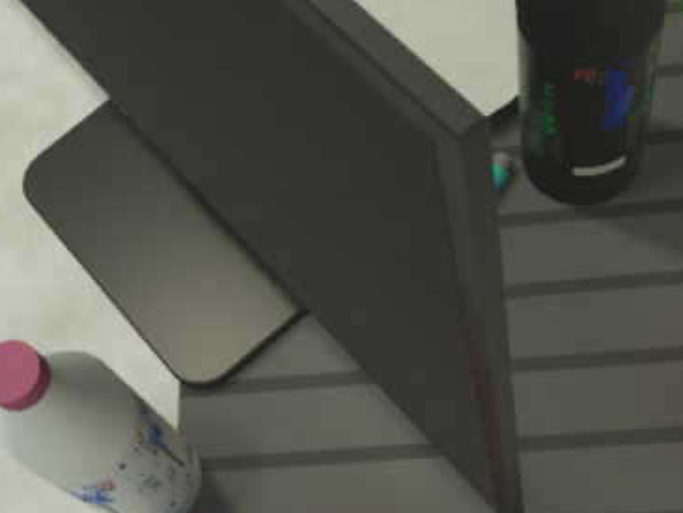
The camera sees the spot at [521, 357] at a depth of 27.0 inches.
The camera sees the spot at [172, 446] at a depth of 25.0 inches.
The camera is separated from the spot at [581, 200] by 28.1 inches.
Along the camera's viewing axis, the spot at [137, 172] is 30.4 inches out.
